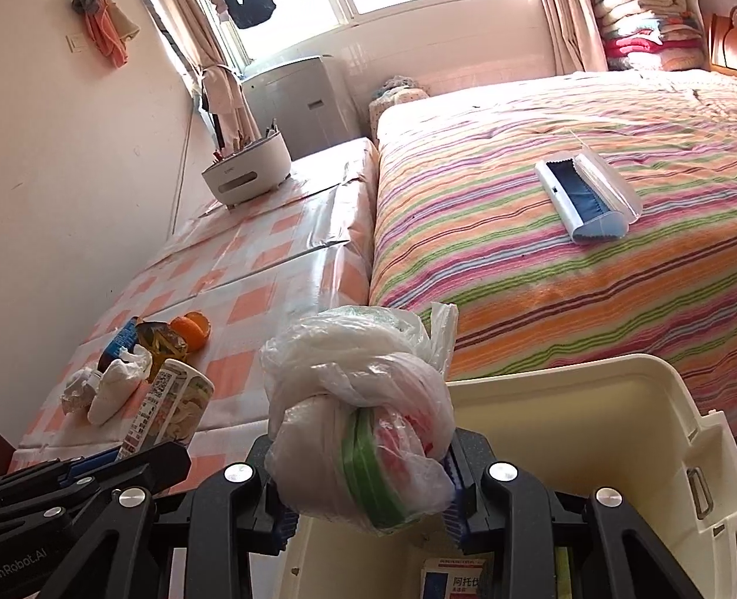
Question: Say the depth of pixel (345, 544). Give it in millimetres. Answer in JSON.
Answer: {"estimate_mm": 186}

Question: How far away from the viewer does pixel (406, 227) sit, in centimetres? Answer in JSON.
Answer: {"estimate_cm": 40.7}

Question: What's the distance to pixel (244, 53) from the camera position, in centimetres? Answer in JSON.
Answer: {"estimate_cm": 217.9}

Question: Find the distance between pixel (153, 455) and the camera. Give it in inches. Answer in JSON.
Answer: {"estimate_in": 4.6}

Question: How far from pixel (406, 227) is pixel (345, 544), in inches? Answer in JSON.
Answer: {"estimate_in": 12.8}

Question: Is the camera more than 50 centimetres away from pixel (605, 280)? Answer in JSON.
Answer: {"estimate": false}

